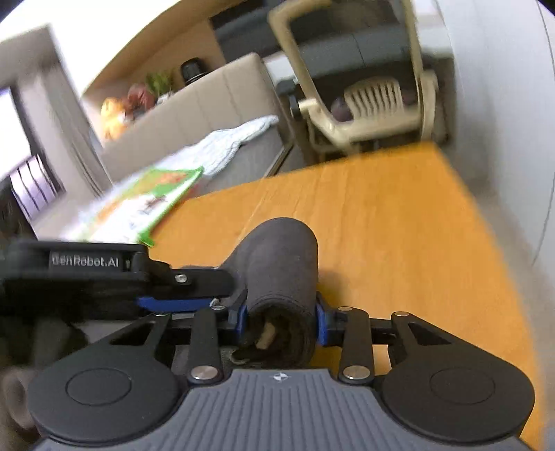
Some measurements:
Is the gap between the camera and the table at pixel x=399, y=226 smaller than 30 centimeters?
yes
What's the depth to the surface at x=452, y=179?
It's 22.9 centimeters away.
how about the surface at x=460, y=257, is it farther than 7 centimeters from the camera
yes
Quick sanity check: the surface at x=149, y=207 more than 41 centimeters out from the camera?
yes
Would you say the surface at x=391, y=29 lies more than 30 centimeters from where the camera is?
yes
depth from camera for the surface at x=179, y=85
It's roughly 163.5 centimeters from the lens.
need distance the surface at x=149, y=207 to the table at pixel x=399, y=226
About 49.5 centimeters.
